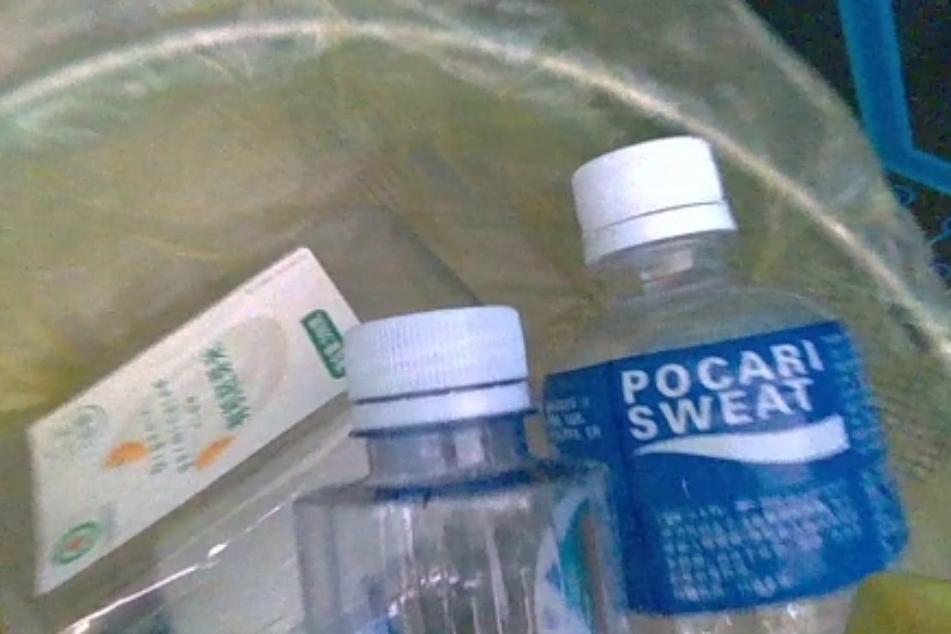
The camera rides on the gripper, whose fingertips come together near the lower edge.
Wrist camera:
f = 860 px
distance gripper fingertips→the white cap at 441,369?
around 2.2 inches

How far apart sideways are the gripper tips and the cream label at 175,423, and in what direction?
2.2 inches to the left

How far ahead along the tool axis is the cream label at 175,423 from the TCP?
around 3.8 inches

